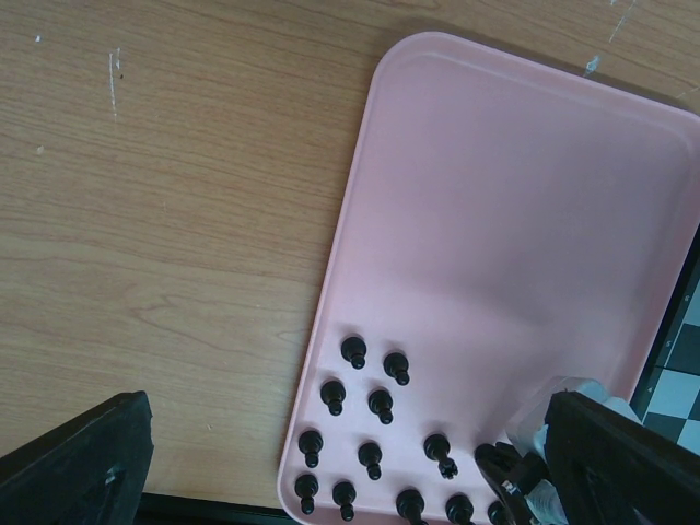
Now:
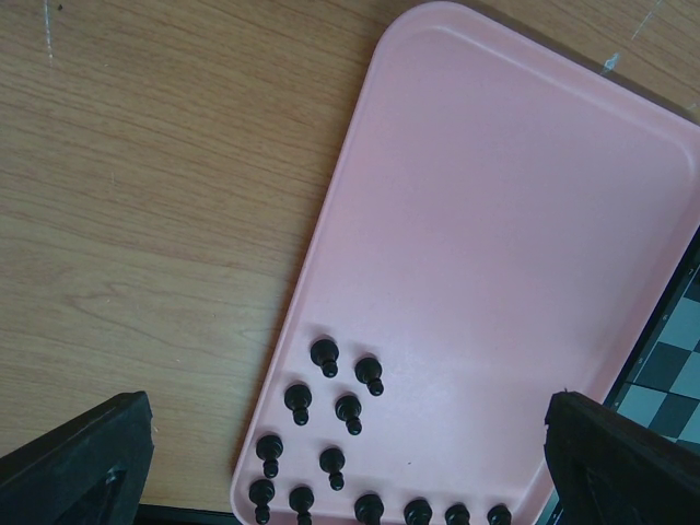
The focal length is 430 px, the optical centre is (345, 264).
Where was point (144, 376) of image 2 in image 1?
[197, 378]
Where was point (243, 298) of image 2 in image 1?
[277, 302]
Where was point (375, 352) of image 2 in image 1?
[401, 347]
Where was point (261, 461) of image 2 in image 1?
[303, 454]
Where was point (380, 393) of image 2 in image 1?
[406, 382]
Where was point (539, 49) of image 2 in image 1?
[520, 61]
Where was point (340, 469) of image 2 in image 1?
[378, 462]
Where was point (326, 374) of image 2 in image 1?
[355, 366]
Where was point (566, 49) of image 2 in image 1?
[547, 58]
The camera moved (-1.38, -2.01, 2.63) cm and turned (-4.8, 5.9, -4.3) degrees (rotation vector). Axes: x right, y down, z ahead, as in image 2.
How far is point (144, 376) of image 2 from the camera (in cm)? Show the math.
Match in image 1: (197, 378)
Lens distortion: small
Without the rotation = (197, 378) rotated by (4.8, -5.9, 4.3) degrees = (142, 331)
Shift in y = 331 - 376 = -45 px
Pixels from centre = 331 - 264 = 67 px
Depth = (focal length * move down - pixels from centre * move ahead) / shift = (430 * (-2.01) - 67 * 2.63) / (-45) = (-864.3 - 176.21) / (-45) = -1040.51 / (-45) = 23.1 cm
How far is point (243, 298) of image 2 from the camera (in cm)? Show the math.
Match in image 1: (277, 302)
Lens distortion: small
Without the rotation = (277, 302) rotated by (4.8, -5.9, 4.3) degrees = (230, 259)
Shift in y = 259 - 298 = -39 px
Pixels from centre = 259 - 264 = -5 px
Depth = (focal length * move down - pixels from centre * move ahead) / shift = (430 * (-2.01) - (-5) * 2.63) / (-39) = (-864.3 - (-13.15)) / (-39) = -851.15 / (-39) = 21.8 cm
